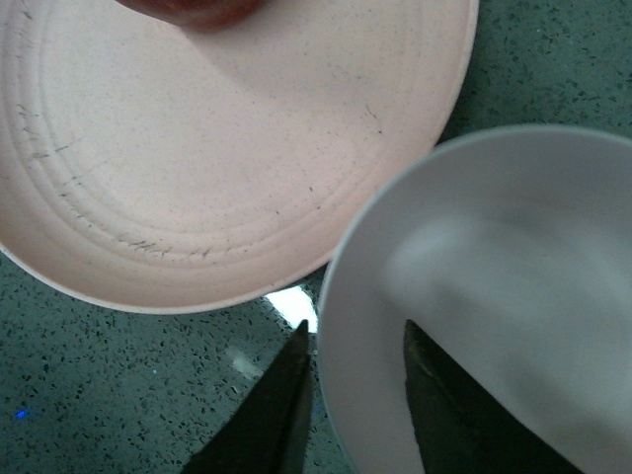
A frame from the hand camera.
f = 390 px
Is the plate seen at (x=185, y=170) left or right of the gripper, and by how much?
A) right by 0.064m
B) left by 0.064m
B
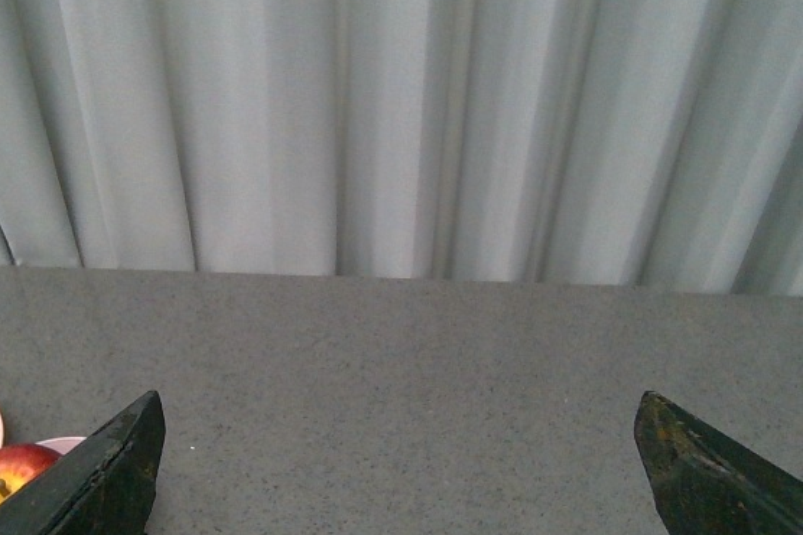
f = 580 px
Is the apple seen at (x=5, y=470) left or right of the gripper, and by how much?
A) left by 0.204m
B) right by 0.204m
A
